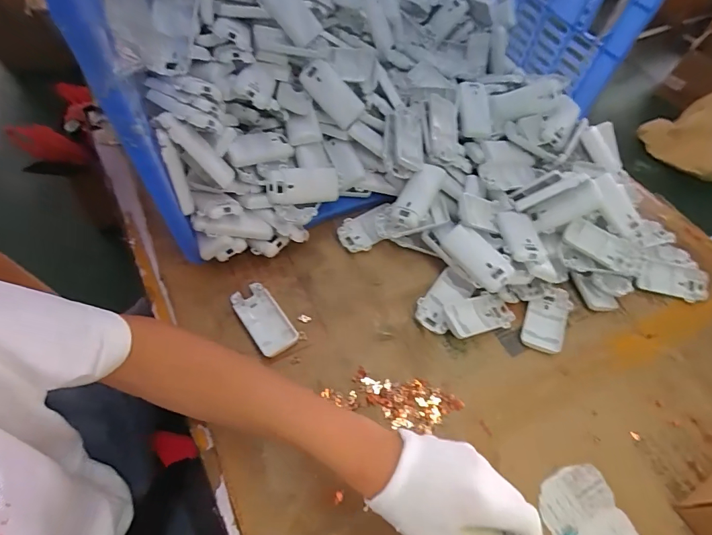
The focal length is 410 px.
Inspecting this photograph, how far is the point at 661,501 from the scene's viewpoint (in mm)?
423

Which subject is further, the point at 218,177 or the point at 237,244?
the point at 237,244

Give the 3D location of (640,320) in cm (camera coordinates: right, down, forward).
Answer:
(37.1, 6.9, 53.3)

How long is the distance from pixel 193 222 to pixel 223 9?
0.262 metres

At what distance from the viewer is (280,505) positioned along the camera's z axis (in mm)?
400

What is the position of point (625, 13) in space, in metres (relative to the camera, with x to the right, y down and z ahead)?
(0.363, -0.343, 0.551)

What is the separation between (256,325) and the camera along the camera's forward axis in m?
0.497

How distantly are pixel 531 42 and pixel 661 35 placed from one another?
1.931 m

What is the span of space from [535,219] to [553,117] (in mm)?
181

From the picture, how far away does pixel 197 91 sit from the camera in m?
0.430

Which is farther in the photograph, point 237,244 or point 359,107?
point 359,107

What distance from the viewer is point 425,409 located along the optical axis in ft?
1.481

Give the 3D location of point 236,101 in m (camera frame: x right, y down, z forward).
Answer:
(-0.146, -0.203, 0.499)

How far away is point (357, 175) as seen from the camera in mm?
577

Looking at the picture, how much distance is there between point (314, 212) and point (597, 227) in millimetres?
379

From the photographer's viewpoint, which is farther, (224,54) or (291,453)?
(224,54)

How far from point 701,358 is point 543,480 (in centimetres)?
27.5

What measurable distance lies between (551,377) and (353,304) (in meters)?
0.252

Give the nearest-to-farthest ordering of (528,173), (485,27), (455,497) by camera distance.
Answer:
(455,497), (528,173), (485,27)

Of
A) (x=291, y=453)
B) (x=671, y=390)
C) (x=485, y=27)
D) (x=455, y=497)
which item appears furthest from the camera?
(x=485, y=27)

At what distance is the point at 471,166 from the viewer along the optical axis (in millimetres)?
597

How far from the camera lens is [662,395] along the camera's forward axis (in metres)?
0.483

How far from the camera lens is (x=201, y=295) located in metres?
0.518
